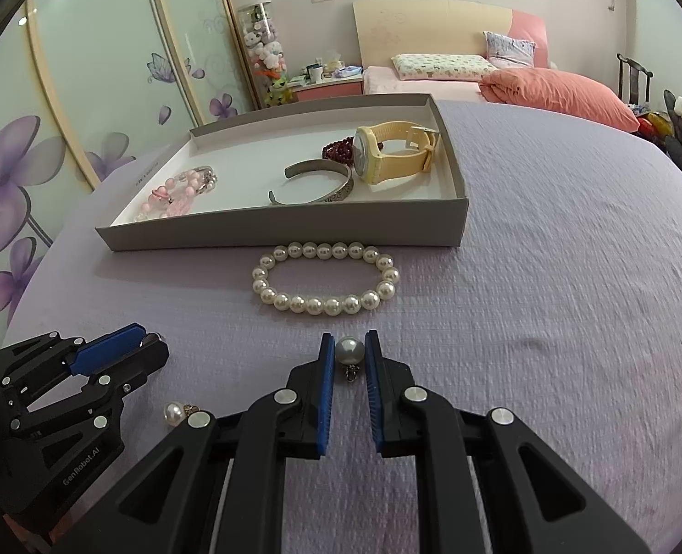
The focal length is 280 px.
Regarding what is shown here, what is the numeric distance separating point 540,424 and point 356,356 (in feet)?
0.30

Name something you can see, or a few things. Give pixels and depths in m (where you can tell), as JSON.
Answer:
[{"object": "pink bead bracelet", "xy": [176, 192]}, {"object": "purple cloth", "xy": [556, 271], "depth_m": 0.134}, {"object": "grey pearl earring", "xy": [349, 351], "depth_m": 0.121}, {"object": "nightstand", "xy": [327, 86], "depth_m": 1.551}, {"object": "grey tray", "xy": [282, 235], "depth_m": 0.170}, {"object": "silver cuff", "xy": [318, 181], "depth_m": 0.221}]

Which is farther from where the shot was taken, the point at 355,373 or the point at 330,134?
the point at 330,134

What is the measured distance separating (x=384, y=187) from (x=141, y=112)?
1.30 m

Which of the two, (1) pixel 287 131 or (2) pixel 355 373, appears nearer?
(2) pixel 355 373

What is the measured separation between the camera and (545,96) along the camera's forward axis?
0.69 meters

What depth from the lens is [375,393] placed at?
0.08 metres

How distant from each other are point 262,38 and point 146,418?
2148mm

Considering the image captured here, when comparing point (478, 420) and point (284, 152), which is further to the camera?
point (284, 152)

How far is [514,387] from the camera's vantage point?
0.337 feet

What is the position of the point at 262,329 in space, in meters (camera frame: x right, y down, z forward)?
(-0.042, 0.028, 0.146)

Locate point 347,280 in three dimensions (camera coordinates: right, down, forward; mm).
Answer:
(4, 2, 156)

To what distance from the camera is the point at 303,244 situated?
17.3 centimetres

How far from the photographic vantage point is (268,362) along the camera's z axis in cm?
13.3

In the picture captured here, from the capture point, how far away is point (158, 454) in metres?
0.05

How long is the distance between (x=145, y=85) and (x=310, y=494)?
1.49 metres

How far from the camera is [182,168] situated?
0.31m

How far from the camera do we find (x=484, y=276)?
5.60 inches
